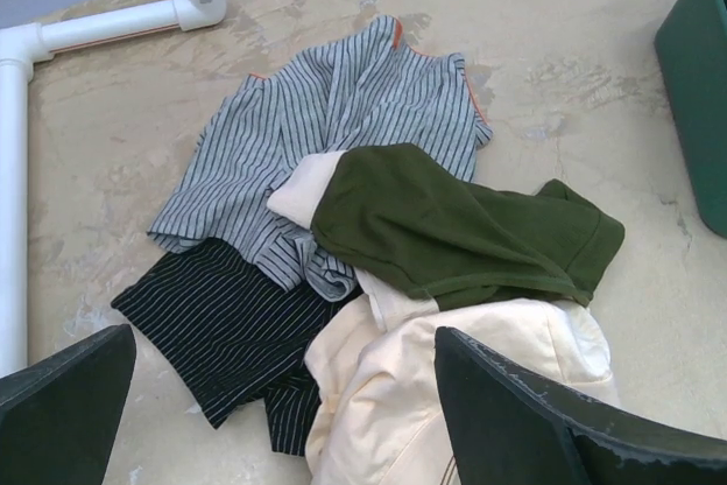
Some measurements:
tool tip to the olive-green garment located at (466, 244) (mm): 203
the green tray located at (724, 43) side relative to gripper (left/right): right
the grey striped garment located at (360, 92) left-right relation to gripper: right
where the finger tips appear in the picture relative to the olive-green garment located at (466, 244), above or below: below
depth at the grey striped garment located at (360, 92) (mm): 423
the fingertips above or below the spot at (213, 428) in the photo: above
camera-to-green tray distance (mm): 361
